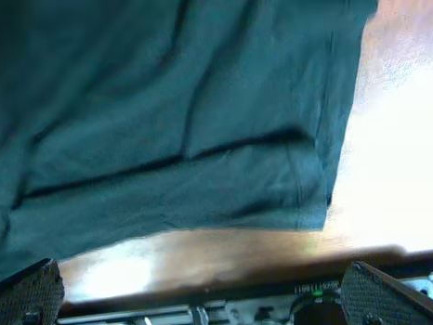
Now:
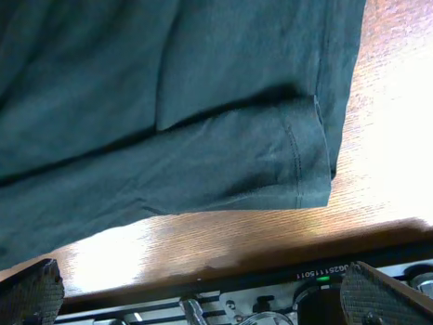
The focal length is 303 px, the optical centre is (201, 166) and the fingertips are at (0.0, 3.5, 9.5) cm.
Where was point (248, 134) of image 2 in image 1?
[260, 165]
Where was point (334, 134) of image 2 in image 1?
[331, 170]
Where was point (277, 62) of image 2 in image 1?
[286, 109]
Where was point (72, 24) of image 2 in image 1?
[122, 67]
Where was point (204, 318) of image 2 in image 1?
out of view
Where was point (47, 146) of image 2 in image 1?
[85, 163]
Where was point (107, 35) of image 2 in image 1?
[150, 77]
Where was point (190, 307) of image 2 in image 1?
[197, 314]
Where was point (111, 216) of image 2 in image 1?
[133, 227]
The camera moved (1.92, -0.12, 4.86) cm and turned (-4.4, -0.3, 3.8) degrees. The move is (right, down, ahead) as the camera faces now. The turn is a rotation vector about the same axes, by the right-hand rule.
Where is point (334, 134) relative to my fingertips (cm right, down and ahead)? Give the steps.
In image 1: (331, 170)
Lens distortion: small
Without the rotation = (331, 170) rotated by (4.4, 0.3, -3.8) degrees = (332, 138)
Disparity in y = 138 − 134 = 4 px, too small to triangulate
Estimated depth ≈ 23.0 cm
Right of the camera = (x − centre x) × depth / focal length = (334 − 201) × 23.0 / 303 = 10.1 cm
Down from the camera = (y − centre y) × depth / focal length = (134 − 166) × 23.0 / 303 = -2.4 cm
From the fingertips = (right, down, depth) − fingertips = (10.1, -2.4, 23.0) − (0.0, 3.5, 9.5) = (10.1, -5.9, 13.5) cm
If I closed now, would that point be between the fingertips? no
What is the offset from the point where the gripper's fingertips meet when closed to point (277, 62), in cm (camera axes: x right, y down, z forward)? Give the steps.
In image 1: (286, 109)
Lens distortion: small
Without the rotation = (286, 109) rotated by (4.4, 0.3, -3.8) degrees = (284, 79)
Disparity in y = 79 − 62 = 17 px
Pixels from centre = 79 − 166 = -87 px
Depth = (focal length × move down − pixels from centre × move ahead) / disparity = (303 × (-0.12) − (-87) × 4.86) / 17 = (-36.36 − (-422.82)) / 17 = 386.46 / 17 = 22.7 cm
Right of the camera = (x − centre x) × depth / focal length = (277 − 201) × 22.7 / 303 = 5.7 cm
Down from the camera = (y − centre y) × depth / focal length = (62 − 166) × 22.7 / 303 = -7.8 cm
From the fingertips = (right, down, depth) − fingertips = (5.7, -7.8, 22.7) − (0.0, 3.5, 9.5) = (5.7, -11.3, 13.2) cm
If I closed now, would that point be between the fingertips? no
